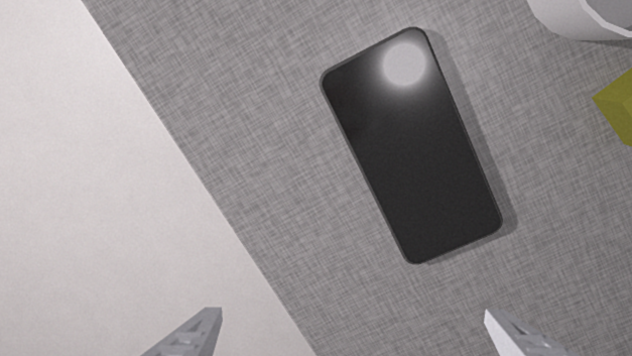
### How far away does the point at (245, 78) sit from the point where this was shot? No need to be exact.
~27 centimeters.

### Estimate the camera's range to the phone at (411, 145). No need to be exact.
~27 centimeters.

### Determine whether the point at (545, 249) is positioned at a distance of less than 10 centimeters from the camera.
No.

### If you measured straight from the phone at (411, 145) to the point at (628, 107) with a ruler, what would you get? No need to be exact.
~12 centimeters.

